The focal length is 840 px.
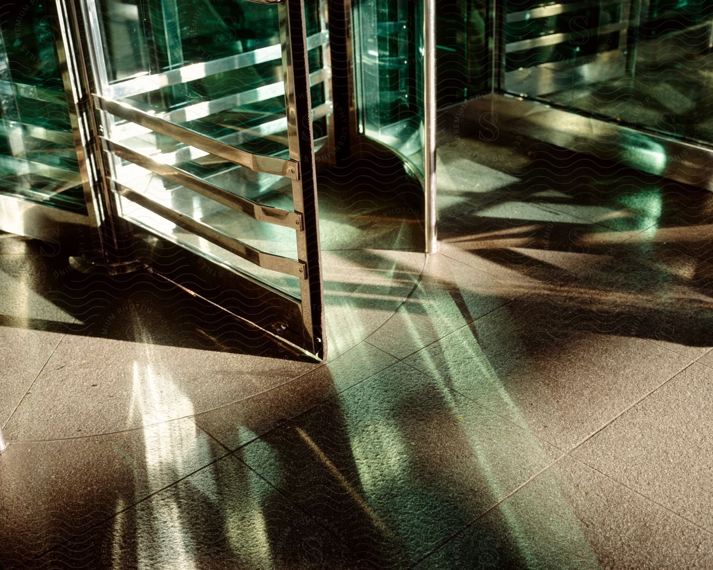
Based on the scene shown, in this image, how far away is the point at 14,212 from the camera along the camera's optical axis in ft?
13.4

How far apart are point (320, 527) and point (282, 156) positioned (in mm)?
1552

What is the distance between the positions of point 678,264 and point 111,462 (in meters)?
2.49

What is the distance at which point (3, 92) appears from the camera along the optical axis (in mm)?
3778

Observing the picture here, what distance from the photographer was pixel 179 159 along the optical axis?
136 inches

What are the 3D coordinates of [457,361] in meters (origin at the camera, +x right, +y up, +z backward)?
(0.37, -0.28, -3.06)

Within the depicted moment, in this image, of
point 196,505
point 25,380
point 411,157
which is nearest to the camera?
point 196,505

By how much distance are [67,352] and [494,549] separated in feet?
6.11

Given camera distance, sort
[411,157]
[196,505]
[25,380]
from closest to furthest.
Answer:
1. [196,505]
2. [25,380]
3. [411,157]

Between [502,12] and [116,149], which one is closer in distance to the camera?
[116,149]

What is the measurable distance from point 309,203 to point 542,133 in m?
2.62

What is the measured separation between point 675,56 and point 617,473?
2660 mm

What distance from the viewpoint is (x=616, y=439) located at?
8.57ft

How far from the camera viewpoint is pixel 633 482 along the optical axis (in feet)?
7.98

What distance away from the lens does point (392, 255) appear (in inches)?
152

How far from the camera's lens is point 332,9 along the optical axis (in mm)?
4223

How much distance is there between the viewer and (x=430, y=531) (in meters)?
2.29

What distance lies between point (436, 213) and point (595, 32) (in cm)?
153

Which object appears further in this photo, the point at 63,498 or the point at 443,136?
the point at 443,136

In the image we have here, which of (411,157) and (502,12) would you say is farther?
(502,12)

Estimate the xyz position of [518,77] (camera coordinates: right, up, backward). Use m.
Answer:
(1.00, 1.28, -5.16)

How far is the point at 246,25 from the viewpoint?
11.5 feet

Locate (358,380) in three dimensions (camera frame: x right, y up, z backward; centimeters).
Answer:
(1, -34, -298)
